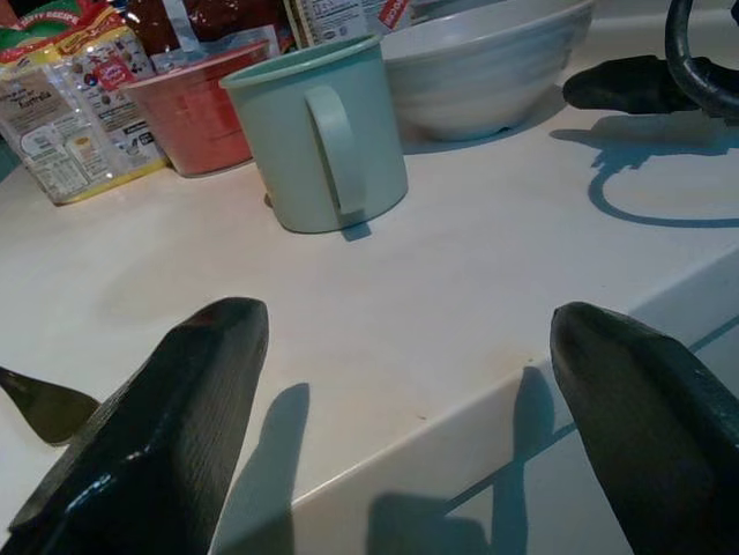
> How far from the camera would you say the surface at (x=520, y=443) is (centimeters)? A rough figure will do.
15cm
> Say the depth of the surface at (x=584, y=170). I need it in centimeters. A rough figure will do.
23cm
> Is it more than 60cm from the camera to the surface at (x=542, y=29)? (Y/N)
N
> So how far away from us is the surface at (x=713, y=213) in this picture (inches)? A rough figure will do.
7in
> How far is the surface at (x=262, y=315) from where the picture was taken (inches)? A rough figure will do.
4in
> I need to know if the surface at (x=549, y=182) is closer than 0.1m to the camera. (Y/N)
N
